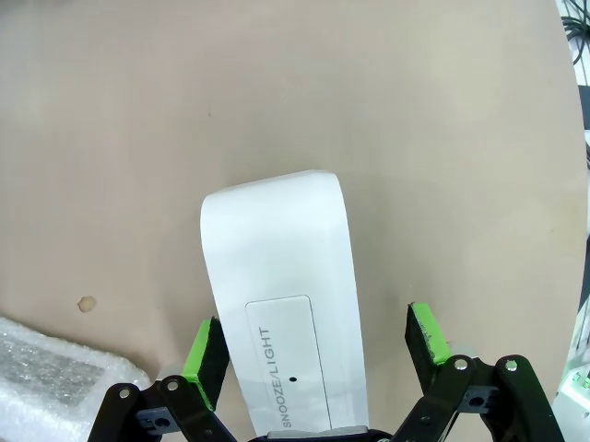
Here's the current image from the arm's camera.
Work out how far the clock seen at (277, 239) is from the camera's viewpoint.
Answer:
Approximately 4.1 inches.
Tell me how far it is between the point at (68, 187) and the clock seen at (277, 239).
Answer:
Approximately 5.6 inches.
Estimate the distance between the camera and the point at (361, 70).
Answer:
Approximately 6.3 inches.
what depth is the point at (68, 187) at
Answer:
Approximately 6.4 inches.
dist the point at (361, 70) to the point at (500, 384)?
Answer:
Approximately 6.1 inches.
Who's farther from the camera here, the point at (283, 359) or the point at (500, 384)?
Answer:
The point at (283, 359).
